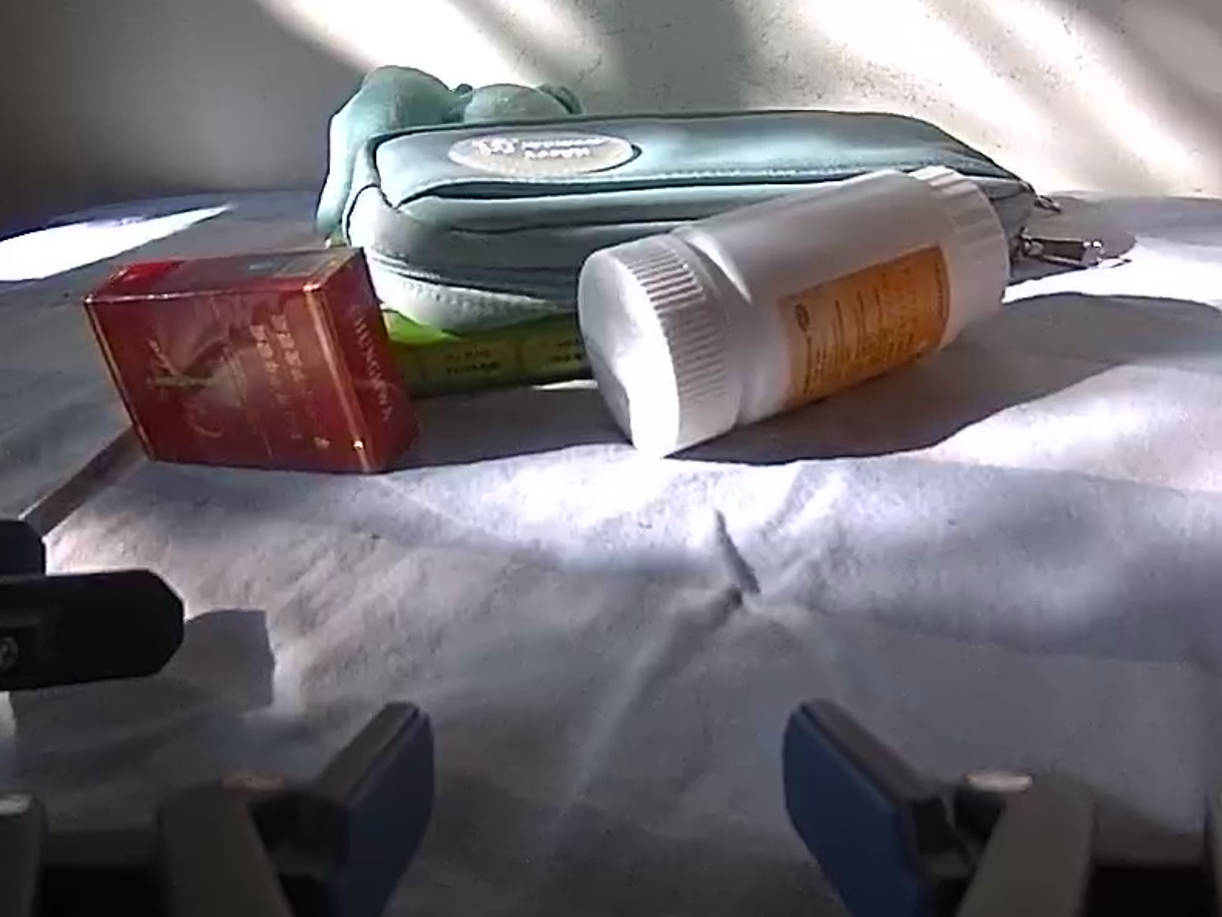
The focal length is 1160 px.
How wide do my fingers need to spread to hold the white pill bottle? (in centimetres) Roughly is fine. My estimate is 5 cm.
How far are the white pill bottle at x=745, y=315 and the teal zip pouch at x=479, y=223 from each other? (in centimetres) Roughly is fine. About 8 cm, straight-line.
